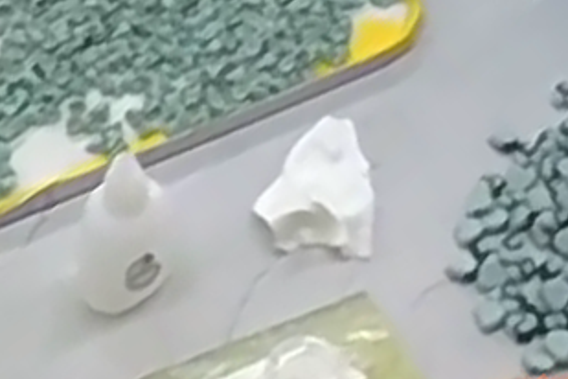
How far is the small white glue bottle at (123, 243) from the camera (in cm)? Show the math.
Opposite edges: (120, 153), (120, 314)
Real span ~ 6.2 cm
Span in pixels = 314 - 153 = 161 px
Focal length ~ 1220 px
Depth = focal length * real span / span in pixels = 1220 * 6.2 / 161 = 47.0 cm
